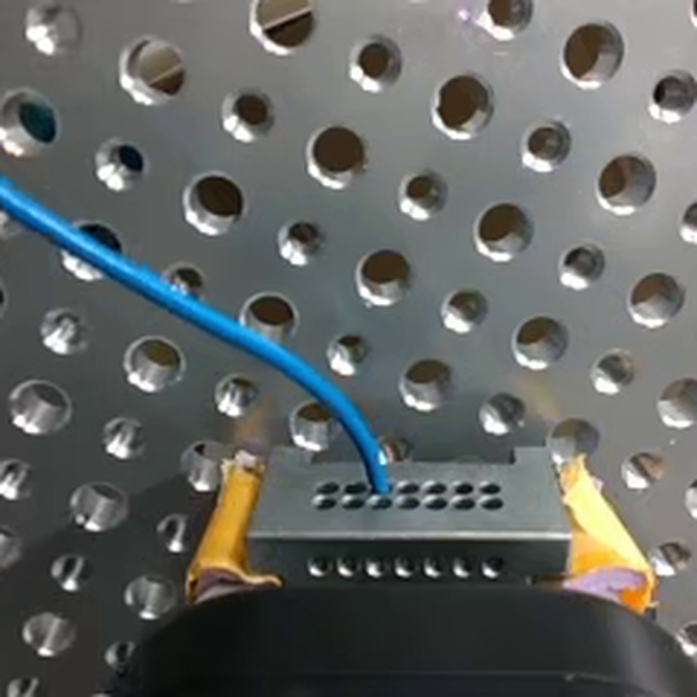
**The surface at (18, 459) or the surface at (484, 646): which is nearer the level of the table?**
surface at (18, 459)

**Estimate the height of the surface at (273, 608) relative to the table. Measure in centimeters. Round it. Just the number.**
7

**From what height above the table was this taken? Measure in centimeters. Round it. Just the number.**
13

